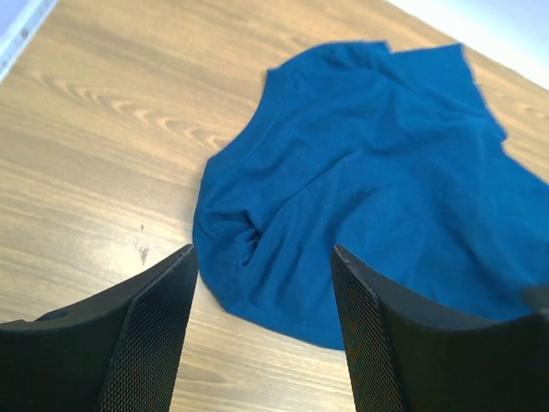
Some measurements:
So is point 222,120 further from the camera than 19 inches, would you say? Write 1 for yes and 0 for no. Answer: 0
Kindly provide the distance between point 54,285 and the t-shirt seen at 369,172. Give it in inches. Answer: 12.8 inches
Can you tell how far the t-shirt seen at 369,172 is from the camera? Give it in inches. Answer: 15.1 inches
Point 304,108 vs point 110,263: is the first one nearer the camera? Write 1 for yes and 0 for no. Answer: 0
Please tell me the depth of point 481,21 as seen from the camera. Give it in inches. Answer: 19.6 inches
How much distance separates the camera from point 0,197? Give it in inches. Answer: 10.8 inches
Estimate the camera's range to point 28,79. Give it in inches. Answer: 12.0 inches
